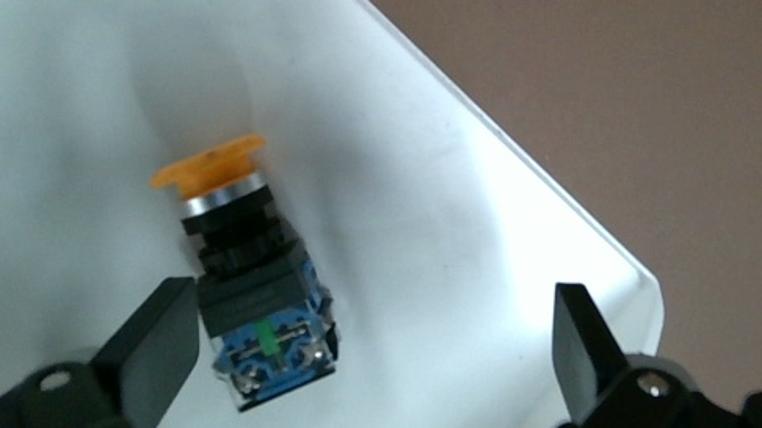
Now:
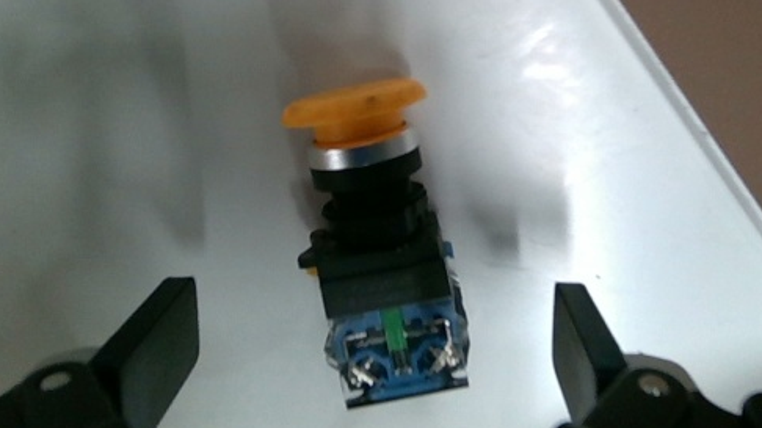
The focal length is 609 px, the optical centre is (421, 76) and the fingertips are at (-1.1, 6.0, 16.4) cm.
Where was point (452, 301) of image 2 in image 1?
[309, 304]
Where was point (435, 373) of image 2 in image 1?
[306, 367]
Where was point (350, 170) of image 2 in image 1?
[209, 212]
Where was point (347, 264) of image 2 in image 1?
[219, 290]
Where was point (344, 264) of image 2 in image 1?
[216, 290]
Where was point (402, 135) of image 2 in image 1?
[248, 178]
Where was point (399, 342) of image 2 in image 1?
[272, 347]
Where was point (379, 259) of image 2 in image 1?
[244, 281]
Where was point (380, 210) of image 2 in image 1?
[237, 241]
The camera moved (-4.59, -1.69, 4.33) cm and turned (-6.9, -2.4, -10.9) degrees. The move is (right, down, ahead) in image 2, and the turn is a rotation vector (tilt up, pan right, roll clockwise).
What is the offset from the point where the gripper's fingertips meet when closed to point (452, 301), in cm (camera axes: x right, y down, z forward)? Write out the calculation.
Same point in image 1: (309, 304)
Lens distortion: small
Without the rotation = (309, 304) rotated by (6.9, 2.4, 10.9) degrees = (306, 201)
Shift in x = 306 - 452 = -146 px
Pixels from centre = 306 - 421 = -115 px
Depth = (focal length * move right - pixels from centre * move ahead) / shift = (609 * (-4.59) - (-115) * 4.33) / (-146) = (-2795.31 - (-497.95)) / (-146) = -2297.36 / (-146) = 15.7 cm
Right of the camera = (x - centre x) * depth / focal length = (452 - 421) * 15.7 / 609 = 0.8 cm
Down from the camera = (y - centre y) * depth / focal length = (301 - 76) * 15.7 / 609 = 5.8 cm
From the fingertips = (right, down, depth) - fingertips = (0.8, 5.8, 15.7) - (-1.1, 6.0, 16.4) = (1.9, -0.2, -0.7) cm
Between the fingers? yes
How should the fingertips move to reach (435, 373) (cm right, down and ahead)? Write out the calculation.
Same point in image 1: (306, 367)
Lens distortion: small
Without the rotation = (306, 367) rotated by (6.9, 2.4, 10.9) degrees = (293, 257)
Shift in x = 293 - 435 = -142 px
Pixels from centre = 293 - 421 = -128 px
Depth = (focal length * move right - pixels from centre * move ahead) / shift = (609 * (-4.59) - (-128) * 4.33) / (-142) = (-2795.31 - (-554.24)) / (-142) = -2241.07 / (-142) = 15.8 cm
Right of the camera = (x - centre x) * depth / focal length = (435 - 421) * 15.8 / 609 = 0.4 cm
Down from the camera = (y - centre y) * depth / focal length = (373 - 76) * 15.8 / 609 = 7.7 cm
From the fingertips = (right, down, depth) - fingertips = (0.4, 7.7, 15.8) - (-1.1, 6.0, 16.4) = (1.5, 1.7, -0.6) cm
Between the fingers? maybe
